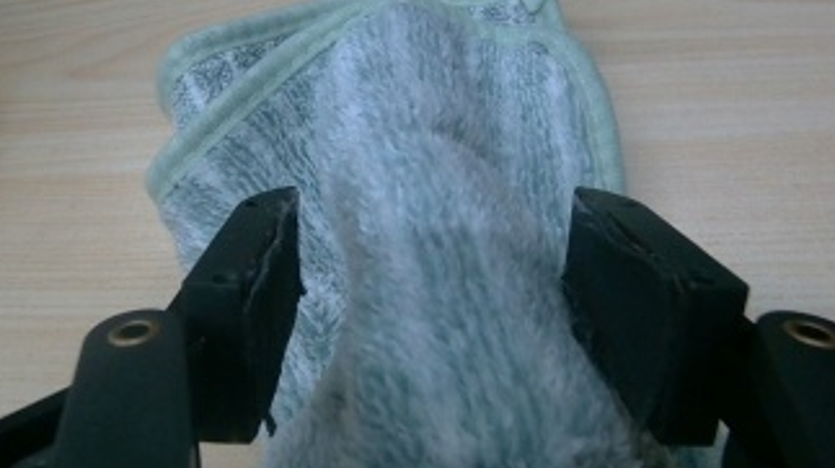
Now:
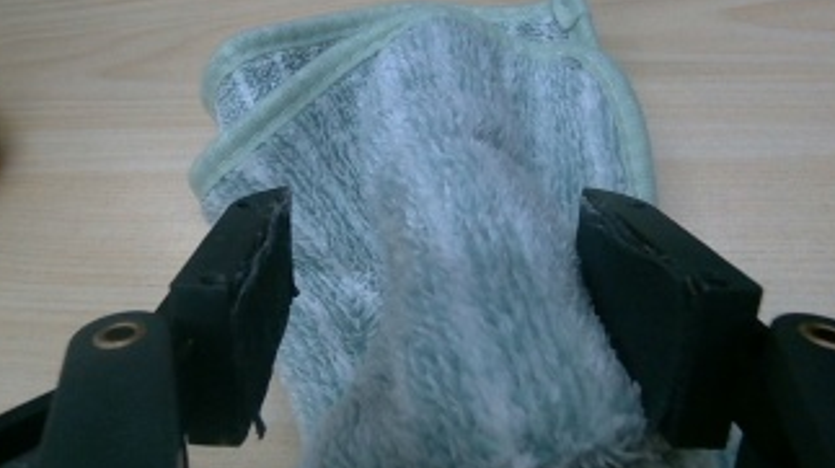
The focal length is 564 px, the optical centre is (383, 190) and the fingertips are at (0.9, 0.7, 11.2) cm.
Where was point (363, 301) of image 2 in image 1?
[326, 303]
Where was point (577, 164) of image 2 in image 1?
[544, 153]
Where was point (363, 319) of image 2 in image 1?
[326, 322]
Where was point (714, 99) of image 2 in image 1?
[685, 78]
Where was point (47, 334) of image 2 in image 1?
[13, 340]
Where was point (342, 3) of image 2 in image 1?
out of view
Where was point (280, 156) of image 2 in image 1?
[233, 159]
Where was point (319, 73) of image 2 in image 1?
[272, 69]
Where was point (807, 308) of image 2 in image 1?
[779, 294]
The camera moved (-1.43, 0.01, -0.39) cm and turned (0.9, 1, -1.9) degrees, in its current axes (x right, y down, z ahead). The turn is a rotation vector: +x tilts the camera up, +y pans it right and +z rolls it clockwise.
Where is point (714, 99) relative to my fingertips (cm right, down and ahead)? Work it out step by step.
Same point in image 1: (685, 78)
Lens distortion: small
Corrected for the turn = (685, 78) rotated by (-0.9, -1, 1.9) degrees = (675, 98)
Shift in x = 675 - 714 = -39 px
Pixels from centre = 675 - 383 = 292 px
Depth = (focal length * move right - pixels from centre * move ahead) / shift = (564 * (-1.43) - 292 * (-0.39)) / (-39) = (-806.52 - (-113.88)) / (-39) = -692.64 / (-39) = 17.8 cm
Right of the camera = (x - centre x) * depth / focal length = (714 - 383) * 17.8 / 564 = 10.4 cm
Down from the camera = (y - centre y) * depth / focal length = (99 - 190) * 17.8 / 564 = -2.9 cm
From the fingertips = (right, down, depth) - fingertips = (10.4, -2.9, 17.8) - (0.9, 0.7, 11.2) = (9.5, -3.6, 6.6) cm
If I closed now, would that point be between the fingertips? no
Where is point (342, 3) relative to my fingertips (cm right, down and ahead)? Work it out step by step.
Same point in image 1: out of view, so can't triangulate
Depth by eye: about 23.5 cm
Right of the camera = (x - centre x) * depth / focal length = (342 - 383) * 23.5 / 564 = -1.7 cm
Down from the camera = (y - centre y) * depth / focal length = (3 - 190) * 23.5 / 564 = -7.8 cm
From the fingertips = (right, down, depth) - fingertips = (-1.7, -7.8, 23.5) - (0.9, 0.7, 11.2) = (-2.6, -8.5, 12.3) cm
If I closed now, would that point be between the fingertips? no
